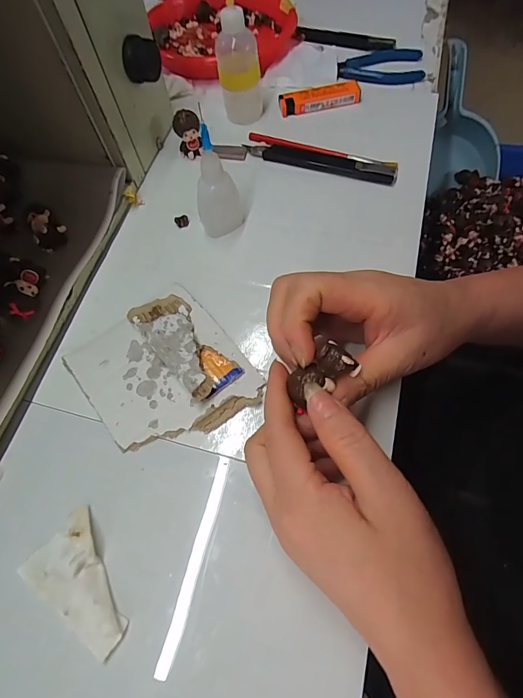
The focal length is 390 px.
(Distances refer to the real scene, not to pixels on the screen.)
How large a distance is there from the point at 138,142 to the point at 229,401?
0.251m

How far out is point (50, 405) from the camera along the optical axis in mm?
275

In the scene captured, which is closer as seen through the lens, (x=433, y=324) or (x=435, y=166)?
(x=433, y=324)

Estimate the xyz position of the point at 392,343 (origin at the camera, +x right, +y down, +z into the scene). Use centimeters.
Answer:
(7.4, -0.3, 21.8)

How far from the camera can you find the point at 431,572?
15.7cm

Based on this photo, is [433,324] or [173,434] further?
[173,434]

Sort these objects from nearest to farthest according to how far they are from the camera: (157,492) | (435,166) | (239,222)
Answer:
(157,492)
(239,222)
(435,166)

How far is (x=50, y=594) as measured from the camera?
0.716 ft

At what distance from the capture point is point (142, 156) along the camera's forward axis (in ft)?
1.171

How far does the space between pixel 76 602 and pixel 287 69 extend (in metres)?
0.501

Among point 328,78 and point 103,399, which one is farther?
point 328,78

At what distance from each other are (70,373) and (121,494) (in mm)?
97

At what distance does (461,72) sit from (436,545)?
82.7 centimetres

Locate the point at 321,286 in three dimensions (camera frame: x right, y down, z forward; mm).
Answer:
(31, -32, 198)

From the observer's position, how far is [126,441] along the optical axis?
25.7 centimetres

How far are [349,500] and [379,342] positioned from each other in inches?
3.54

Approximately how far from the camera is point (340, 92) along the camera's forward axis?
15.16 inches

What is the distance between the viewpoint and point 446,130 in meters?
0.733

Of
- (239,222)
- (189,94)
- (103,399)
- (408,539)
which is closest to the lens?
(408,539)

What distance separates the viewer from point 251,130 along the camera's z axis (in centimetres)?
37.9

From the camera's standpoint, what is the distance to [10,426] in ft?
0.874

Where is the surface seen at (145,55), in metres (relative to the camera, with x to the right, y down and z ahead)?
(-0.094, -0.236, 0.312)

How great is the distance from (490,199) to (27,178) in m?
0.757
